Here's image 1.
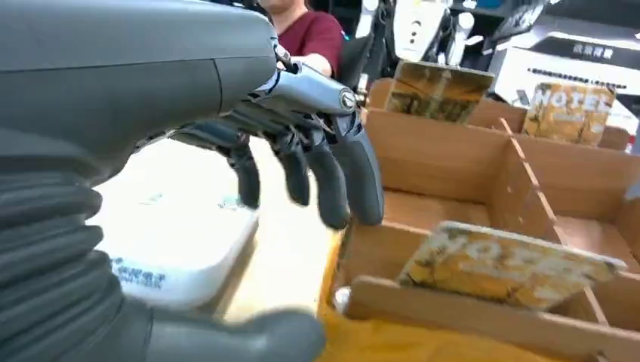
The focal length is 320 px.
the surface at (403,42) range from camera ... 169.4 centimeters
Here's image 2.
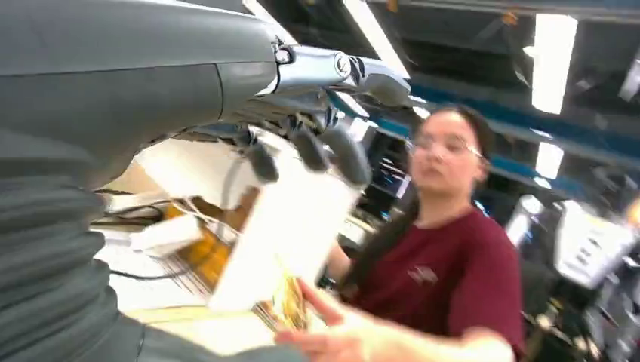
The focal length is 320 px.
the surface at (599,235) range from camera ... 135.9 centimeters
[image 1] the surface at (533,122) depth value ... 22.1 centimeters
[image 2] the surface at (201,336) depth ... 35.3 centimeters
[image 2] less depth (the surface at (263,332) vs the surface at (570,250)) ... the surface at (263,332)
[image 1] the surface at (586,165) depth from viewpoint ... 20.8 centimeters
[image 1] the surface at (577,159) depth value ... 20.8 centimeters
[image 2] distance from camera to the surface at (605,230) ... 135.0 centimeters
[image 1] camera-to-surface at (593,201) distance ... 21.8 centimeters
